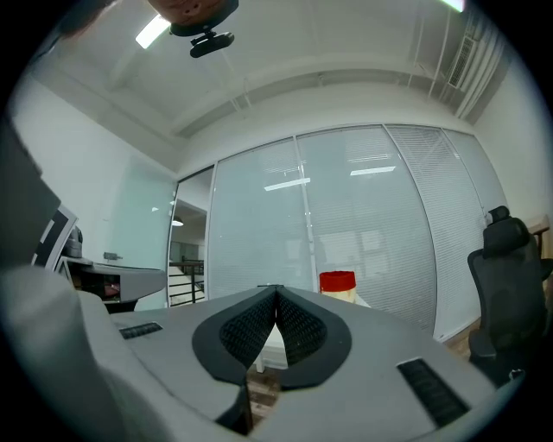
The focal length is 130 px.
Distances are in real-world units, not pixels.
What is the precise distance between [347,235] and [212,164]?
1.824 meters

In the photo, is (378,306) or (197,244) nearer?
(378,306)

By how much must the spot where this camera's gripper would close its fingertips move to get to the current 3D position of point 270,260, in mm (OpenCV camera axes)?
(-57, 277, 946)

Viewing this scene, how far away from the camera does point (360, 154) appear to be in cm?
105.2

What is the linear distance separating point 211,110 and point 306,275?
8.978 ft

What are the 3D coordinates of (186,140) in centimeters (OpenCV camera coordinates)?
(-194.9, -171.4, 218.2)

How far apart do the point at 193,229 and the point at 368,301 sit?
8.256ft

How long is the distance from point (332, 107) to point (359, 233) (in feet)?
5.332

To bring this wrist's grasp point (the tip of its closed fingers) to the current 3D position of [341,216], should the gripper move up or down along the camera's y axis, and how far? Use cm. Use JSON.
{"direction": "up", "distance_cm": 8.7}

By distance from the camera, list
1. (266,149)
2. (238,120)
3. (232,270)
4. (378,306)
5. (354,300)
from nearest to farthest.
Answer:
(354,300) < (378,306) < (232,270) < (266,149) < (238,120)

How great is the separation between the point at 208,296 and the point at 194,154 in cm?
215.7

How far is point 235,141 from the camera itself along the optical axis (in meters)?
1.617

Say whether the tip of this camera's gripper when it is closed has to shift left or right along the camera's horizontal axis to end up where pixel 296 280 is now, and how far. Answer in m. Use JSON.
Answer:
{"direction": "right", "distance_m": 0.154}

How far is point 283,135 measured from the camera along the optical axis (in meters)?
1.364

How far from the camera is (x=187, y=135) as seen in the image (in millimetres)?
2110

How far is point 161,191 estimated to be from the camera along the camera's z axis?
60.57 inches

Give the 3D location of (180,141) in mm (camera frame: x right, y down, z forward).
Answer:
(-1992, -1626, 2051)

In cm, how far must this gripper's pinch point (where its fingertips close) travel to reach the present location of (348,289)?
55.3

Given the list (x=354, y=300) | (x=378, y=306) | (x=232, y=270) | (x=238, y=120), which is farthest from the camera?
(x=238, y=120)

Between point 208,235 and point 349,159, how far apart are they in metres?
1.622

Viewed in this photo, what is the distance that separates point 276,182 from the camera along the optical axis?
48.62 inches

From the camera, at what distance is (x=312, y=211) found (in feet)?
3.450

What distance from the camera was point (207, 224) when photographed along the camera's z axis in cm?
134.9

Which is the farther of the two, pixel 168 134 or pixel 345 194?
pixel 168 134

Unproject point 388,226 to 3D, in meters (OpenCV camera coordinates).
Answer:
(0.859, 0.047, 0.835)

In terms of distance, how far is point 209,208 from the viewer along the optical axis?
1403 mm

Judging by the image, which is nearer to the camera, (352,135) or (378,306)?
(378,306)
